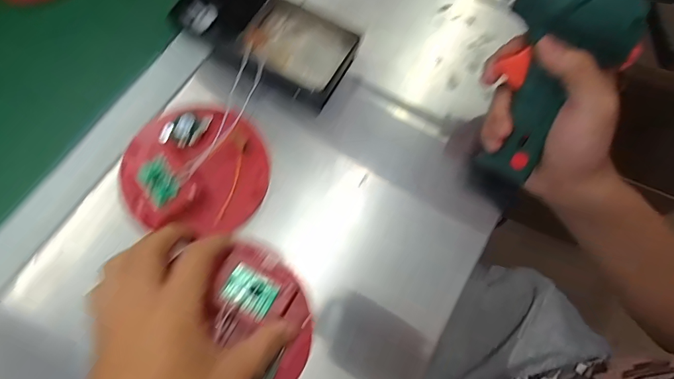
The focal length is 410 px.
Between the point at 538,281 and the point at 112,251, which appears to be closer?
the point at 112,251

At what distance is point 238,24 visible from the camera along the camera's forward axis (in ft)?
1.311

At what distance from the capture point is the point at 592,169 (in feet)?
1.003

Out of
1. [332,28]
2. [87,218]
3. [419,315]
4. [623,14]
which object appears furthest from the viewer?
[419,315]

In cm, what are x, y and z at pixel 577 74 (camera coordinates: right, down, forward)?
(16.1, -7.8, 28.2)

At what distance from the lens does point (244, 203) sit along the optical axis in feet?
1.097

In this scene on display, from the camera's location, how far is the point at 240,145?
1.105ft

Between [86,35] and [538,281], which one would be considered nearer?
[538,281]

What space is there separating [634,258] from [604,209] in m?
0.062

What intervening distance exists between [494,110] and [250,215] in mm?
209

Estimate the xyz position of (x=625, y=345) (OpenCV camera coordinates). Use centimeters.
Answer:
(44.5, 24.1, 66.5)

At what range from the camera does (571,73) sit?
0.931ft

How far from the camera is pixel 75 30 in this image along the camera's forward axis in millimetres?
492

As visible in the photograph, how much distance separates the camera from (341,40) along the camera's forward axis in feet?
1.203

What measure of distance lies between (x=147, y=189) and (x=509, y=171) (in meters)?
0.282

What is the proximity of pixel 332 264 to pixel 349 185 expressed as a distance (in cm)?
12.9

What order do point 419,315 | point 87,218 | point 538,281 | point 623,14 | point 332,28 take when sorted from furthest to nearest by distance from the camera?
point 419,315
point 538,281
point 332,28
point 87,218
point 623,14

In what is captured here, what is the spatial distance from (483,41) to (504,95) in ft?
0.380

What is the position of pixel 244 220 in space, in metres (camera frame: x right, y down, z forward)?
(-0.077, 0.026, 0.334)

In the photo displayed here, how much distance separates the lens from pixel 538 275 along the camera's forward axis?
0.453m

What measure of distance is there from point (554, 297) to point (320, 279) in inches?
12.34

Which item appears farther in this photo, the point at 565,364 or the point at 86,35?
the point at 86,35

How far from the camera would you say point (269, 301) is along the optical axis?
11.34 inches
